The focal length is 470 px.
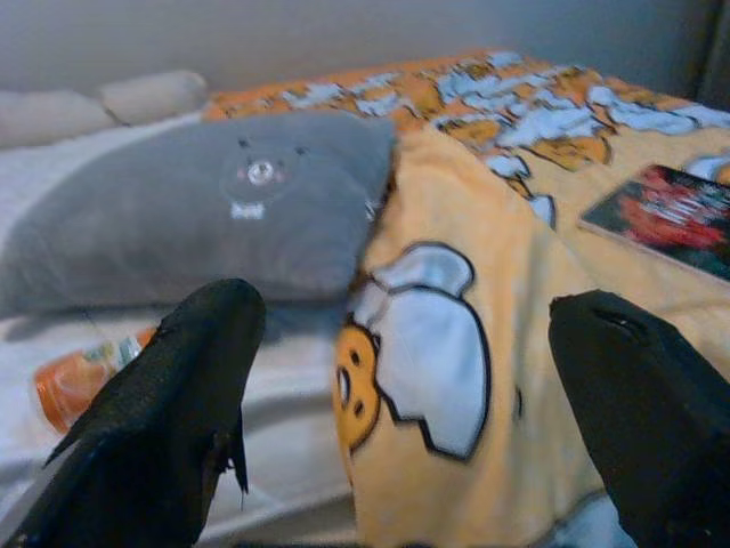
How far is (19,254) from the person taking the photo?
0.43 m

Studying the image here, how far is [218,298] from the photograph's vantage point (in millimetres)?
87

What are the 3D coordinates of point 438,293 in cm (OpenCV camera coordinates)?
(4.7, 1.3, 31.3)

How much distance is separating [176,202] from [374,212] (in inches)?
6.47

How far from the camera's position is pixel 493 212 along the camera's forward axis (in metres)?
0.37

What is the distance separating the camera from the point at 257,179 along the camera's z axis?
1.216 ft

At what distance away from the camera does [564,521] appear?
27.2cm

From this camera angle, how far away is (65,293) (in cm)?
44.3

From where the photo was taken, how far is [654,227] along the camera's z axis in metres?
0.44

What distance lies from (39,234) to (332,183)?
278 mm

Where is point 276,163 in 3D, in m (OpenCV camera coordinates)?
(-0.075, -0.090, 0.381)

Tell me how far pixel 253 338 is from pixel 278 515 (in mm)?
297

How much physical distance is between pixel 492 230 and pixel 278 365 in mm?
201

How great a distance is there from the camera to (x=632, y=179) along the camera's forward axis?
50.4cm

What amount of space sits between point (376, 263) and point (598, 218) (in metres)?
0.26

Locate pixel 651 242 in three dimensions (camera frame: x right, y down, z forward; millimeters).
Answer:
(260, -29, 424)

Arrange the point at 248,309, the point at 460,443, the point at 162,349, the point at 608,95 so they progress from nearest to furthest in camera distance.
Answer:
1. the point at 162,349
2. the point at 248,309
3. the point at 460,443
4. the point at 608,95

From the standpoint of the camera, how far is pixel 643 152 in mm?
586

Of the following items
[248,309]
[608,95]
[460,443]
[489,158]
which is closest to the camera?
[248,309]

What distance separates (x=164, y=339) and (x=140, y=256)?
1.185 ft

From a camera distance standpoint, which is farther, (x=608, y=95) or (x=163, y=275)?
(x=608, y=95)

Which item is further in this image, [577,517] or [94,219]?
[94,219]
